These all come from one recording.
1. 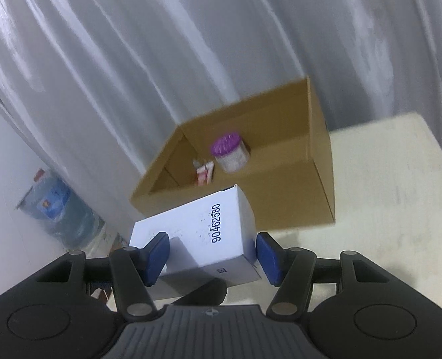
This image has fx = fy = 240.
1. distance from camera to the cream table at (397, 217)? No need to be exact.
That's 23 cm.
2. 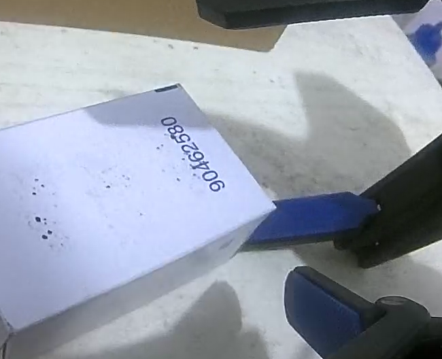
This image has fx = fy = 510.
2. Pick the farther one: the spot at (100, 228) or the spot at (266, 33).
The spot at (266, 33) lies farther out.
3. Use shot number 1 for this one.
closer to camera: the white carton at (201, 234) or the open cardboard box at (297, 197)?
The white carton is nearer.
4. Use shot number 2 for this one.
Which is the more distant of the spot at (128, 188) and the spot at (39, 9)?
Probably the spot at (39, 9).
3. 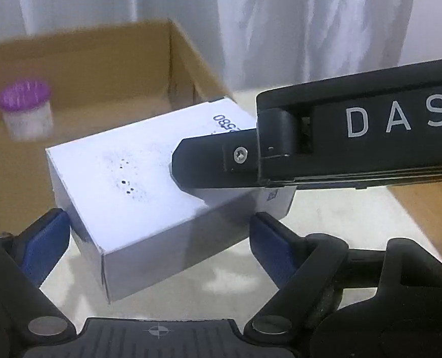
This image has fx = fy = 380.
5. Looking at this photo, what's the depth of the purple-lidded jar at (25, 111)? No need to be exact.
The depth is 36 cm.
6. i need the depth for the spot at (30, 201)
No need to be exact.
It's 27 cm away.
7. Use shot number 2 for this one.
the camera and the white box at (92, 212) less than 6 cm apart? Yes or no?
no
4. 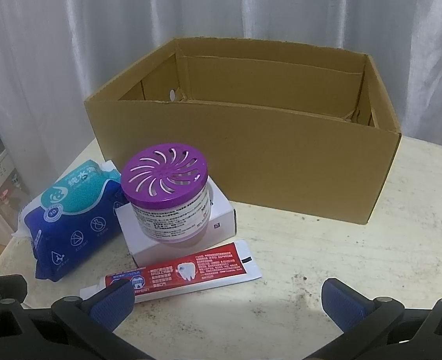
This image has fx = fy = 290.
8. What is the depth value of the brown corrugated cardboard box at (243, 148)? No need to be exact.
About 27 cm.
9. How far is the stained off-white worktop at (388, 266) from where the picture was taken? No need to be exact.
Around 24 cm.
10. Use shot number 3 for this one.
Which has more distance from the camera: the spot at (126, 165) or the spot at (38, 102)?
The more distant is the spot at (38, 102).
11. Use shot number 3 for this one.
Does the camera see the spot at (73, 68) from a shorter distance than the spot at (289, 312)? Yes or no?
no
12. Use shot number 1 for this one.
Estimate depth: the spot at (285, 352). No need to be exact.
Roughly 4 cm.
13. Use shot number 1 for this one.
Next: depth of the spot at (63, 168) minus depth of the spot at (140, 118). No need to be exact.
Just about 20 cm.
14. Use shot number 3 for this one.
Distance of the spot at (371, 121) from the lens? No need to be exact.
Estimated at 7 cm.
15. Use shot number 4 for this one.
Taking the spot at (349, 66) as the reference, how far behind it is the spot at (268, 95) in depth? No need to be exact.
by 7 cm
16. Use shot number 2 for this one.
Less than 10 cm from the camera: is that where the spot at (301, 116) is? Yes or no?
no
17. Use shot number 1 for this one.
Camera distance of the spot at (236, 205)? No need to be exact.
That's 13 cm.
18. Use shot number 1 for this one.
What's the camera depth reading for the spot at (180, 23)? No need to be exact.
The depth is 46 cm.
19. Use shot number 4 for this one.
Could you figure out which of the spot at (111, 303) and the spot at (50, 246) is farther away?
The spot at (50, 246) is the farther one.
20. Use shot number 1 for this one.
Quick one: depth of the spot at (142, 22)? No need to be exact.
Around 47 cm.
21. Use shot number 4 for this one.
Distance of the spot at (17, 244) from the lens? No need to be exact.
About 28 cm.
